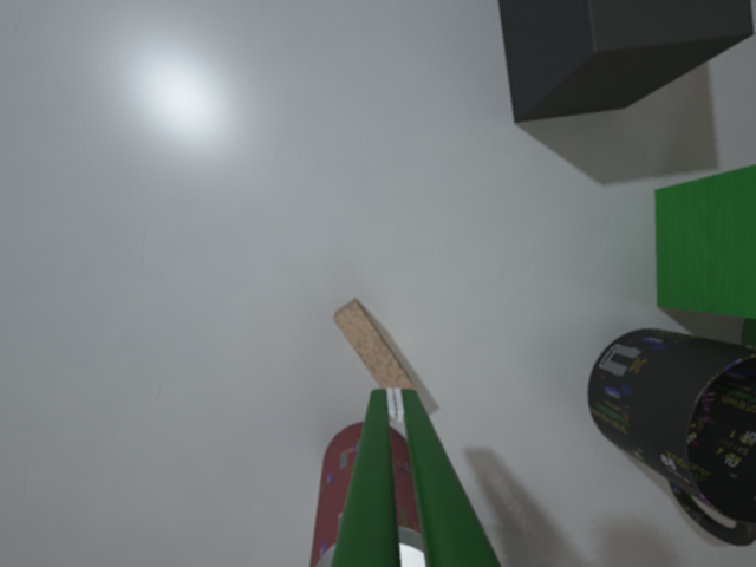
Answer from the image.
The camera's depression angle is 85°.
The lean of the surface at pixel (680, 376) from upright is 0°.
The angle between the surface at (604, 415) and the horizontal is 90°.
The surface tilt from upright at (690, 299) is 0°.
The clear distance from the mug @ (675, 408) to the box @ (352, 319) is 143mm.
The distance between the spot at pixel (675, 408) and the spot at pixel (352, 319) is 194mm.
